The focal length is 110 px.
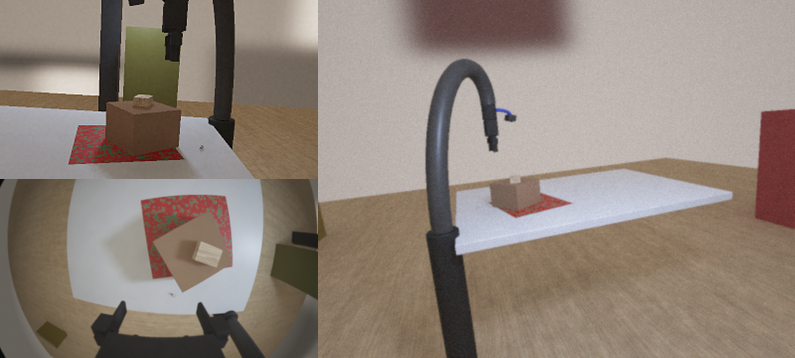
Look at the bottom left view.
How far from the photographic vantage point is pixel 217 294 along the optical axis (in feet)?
1.16

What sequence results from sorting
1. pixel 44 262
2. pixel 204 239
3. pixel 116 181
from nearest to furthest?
pixel 204 239
pixel 116 181
pixel 44 262

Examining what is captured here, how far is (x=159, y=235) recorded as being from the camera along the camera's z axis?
0.31m

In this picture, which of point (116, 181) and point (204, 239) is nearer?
point (204, 239)

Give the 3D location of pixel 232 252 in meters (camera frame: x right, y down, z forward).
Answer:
(0.242, -0.052, 0.314)

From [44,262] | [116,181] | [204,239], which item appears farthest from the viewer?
[44,262]

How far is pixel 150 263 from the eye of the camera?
329 mm

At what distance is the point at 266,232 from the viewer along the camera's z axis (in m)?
0.87

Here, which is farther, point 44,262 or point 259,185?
point 44,262

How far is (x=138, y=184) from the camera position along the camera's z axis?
269 mm

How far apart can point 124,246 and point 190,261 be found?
0.638 feet

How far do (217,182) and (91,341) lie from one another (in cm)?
227.0

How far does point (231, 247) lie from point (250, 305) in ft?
4.68

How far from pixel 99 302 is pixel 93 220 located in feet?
0.96

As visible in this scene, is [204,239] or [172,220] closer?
[204,239]

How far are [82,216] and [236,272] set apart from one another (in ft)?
1.86

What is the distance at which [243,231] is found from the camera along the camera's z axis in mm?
293

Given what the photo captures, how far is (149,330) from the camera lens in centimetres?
122.0

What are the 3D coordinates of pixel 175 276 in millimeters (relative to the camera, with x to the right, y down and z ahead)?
(36, 17, 240)

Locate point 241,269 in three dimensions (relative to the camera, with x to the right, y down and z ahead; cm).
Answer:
(29.6, 0.6, 32.8)

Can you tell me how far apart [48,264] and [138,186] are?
1693 mm

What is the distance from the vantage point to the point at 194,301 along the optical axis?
36.0 centimetres

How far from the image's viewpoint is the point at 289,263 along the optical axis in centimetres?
66.8
